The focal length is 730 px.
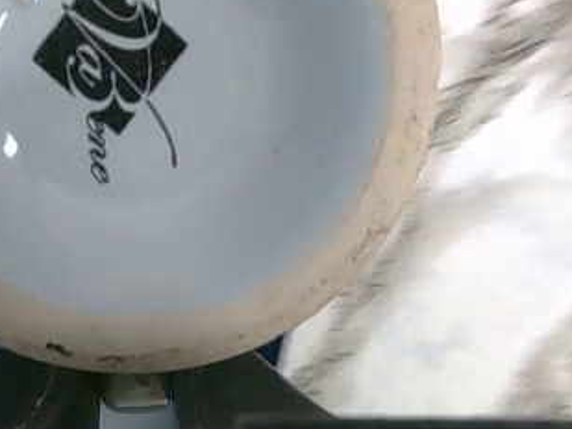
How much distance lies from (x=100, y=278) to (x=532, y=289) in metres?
0.242

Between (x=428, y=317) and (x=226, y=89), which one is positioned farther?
(x=428, y=317)

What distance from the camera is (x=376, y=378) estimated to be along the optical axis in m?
0.271

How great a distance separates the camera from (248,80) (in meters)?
0.080

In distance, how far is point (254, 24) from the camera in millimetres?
79

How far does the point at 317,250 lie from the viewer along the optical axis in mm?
82

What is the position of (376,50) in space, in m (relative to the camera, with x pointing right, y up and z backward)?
(0.009, 0.017, -0.079)

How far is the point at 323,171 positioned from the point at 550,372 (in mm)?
253

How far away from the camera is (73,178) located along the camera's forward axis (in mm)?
79

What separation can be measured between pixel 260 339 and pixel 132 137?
0.028 m

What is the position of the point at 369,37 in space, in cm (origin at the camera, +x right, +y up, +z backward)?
(0.9, 1.9, -7.8)

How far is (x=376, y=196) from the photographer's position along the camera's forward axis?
82 millimetres

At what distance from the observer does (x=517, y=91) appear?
0.895 feet

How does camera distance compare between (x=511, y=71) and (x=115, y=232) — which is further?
(x=511, y=71)

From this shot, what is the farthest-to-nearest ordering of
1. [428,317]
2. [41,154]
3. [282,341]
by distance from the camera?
[428,317] → [282,341] → [41,154]

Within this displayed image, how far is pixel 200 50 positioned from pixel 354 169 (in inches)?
0.83

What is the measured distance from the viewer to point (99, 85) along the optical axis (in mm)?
78

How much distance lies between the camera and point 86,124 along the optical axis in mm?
78

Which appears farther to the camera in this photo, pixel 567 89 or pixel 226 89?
pixel 567 89

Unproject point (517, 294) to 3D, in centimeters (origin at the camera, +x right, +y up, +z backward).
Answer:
(8.6, -3.0, -29.0)

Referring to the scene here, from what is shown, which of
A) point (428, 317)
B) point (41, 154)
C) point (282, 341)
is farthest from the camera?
point (428, 317)
